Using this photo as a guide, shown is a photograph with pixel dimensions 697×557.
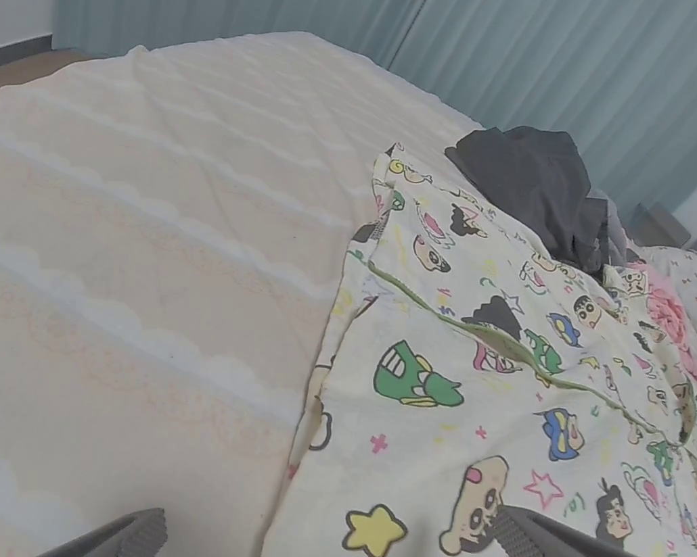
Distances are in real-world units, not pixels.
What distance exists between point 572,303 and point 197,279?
1.313 ft

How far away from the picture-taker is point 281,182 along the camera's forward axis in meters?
0.272

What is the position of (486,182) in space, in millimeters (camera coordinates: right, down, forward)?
(208, -150, 517)

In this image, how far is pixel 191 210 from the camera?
0.200 m

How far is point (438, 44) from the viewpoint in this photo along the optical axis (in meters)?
1.338

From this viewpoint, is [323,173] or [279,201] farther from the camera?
[323,173]

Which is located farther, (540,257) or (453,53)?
(453,53)

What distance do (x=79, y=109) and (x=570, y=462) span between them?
17.66 inches

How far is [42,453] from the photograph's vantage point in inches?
3.13

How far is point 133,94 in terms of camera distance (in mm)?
291

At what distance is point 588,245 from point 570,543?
0.506 meters

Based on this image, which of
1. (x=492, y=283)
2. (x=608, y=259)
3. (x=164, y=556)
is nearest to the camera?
(x=164, y=556)

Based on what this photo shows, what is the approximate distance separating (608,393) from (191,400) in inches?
12.60

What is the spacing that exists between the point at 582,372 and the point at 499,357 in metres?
0.100

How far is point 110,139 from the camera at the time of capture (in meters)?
0.222

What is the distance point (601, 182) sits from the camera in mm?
1596

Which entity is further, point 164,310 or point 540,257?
point 540,257

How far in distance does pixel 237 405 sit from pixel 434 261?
0.194 meters

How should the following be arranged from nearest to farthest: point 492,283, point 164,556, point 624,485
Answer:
point 164,556, point 624,485, point 492,283

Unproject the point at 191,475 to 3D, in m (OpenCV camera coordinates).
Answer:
(-0.053, 0.065, 0.098)

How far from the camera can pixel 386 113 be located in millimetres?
622

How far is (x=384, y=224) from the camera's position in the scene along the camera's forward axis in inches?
10.40

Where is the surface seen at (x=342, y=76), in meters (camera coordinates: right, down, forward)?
(-0.010, -0.435, 0.718)
